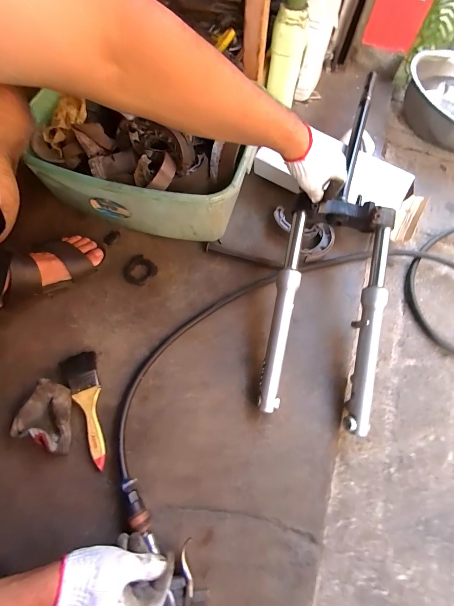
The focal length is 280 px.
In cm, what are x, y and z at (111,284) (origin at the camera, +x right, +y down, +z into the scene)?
(-23.8, -3.8, 58.3)

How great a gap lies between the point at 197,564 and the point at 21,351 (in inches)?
17.99

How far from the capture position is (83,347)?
520 millimetres

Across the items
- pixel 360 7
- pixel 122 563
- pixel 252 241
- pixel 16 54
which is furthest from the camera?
pixel 360 7

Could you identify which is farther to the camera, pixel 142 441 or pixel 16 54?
pixel 142 441

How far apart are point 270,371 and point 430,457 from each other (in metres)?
0.325

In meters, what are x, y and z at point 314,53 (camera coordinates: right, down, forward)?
(0.228, -0.649, 0.726)

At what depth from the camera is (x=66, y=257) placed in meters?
0.556

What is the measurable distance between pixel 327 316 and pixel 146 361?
1.169 feet

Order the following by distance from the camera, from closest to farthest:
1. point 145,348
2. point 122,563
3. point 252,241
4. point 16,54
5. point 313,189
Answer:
point 16,54 < point 122,563 < point 313,189 < point 145,348 < point 252,241

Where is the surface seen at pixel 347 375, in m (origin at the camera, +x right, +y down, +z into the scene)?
(0.223, 0.135, 0.513)

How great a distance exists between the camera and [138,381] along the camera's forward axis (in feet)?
1.624

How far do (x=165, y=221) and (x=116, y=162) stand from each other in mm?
156

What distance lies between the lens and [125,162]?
0.551 m

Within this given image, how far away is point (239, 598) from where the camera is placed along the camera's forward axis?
15.46 inches

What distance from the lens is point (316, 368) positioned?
20.26 inches

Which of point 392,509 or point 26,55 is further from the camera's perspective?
point 392,509

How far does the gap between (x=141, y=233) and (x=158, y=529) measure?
1.773ft

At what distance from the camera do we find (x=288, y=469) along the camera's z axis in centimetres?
44.6

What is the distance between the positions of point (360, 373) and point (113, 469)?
1.408 feet

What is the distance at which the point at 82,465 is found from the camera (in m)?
0.456

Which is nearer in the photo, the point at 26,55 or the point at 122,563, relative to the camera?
the point at 26,55

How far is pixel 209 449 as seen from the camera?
46.1cm
